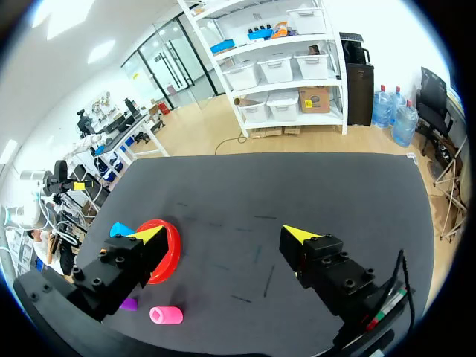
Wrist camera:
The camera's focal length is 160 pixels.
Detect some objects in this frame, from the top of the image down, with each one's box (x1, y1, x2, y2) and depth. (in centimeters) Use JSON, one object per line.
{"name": "blue plastic object", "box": [210, 39, 235, 54], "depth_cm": 103.2}
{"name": "white plastic storage bin", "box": [295, 51, 329, 80], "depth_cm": 88.7}
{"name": "white plastic storage bin", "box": [257, 53, 293, 83], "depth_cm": 101.9}
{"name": "white plastic storage bin", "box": [223, 60, 259, 91], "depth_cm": 118.9}
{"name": "white metal shelf", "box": [231, 70, 341, 97], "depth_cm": 104.2}
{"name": "cardboard box", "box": [299, 86, 329, 113], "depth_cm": 119.5}
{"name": "white plastic storage bin", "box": [267, 90, 299, 121], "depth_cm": 125.7}
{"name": "white plastic storage bin", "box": [239, 92, 271, 123], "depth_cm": 145.0}
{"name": "white metal shelf", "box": [245, 105, 343, 129], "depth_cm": 119.2}
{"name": "cardboard box", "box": [266, 126, 283, 137], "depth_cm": 154.8}
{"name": "cardboard box", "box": [284, 126, 301, 135], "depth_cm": 144.9}
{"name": "red plastic ring", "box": [137, 219, 181, 284], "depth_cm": 26.7}
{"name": "blue plastic object", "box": [110, 222, 135, 237], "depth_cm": 24.7}

